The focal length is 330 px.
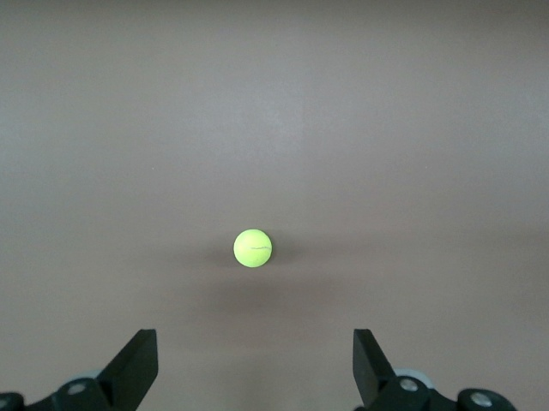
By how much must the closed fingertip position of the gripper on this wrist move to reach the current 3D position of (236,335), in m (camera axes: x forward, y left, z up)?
(0.469, 0.068, -0.179)

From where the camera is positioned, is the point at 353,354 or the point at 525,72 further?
the point at 525,72

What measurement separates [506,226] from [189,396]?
0.680 m

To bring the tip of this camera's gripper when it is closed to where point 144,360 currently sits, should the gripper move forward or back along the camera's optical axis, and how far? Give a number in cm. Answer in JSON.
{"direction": "back", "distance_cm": 2.7}

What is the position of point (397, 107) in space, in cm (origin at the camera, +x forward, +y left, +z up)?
(58.1, -21.1, 17.9)

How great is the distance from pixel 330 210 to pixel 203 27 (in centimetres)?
38.4

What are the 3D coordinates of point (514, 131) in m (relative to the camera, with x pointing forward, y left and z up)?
(0.586, -0.422, 0.139)

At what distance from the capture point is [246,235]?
22.70 inches

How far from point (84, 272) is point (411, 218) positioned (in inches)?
24.00

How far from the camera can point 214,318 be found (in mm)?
629

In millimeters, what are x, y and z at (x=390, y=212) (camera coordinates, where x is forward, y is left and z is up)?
(603, -206, -7)

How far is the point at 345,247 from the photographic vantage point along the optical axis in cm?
61.3

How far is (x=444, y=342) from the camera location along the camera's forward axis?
0.637m

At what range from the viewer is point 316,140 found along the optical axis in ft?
1.931

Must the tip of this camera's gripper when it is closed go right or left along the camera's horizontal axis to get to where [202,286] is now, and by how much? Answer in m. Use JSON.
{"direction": "left", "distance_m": 0.130}

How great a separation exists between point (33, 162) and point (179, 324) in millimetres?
391

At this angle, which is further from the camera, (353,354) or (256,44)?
(256,44)

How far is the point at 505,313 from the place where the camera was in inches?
24.74

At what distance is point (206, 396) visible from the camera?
0.640 m

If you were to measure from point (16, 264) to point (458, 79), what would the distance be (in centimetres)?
85.9

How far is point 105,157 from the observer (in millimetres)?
587

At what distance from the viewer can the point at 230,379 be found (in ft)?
2.097

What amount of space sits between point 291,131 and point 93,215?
38.8 cm

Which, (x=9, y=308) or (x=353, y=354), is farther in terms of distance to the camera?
(x=9, y=308)

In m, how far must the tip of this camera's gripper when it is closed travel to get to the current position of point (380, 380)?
0.069
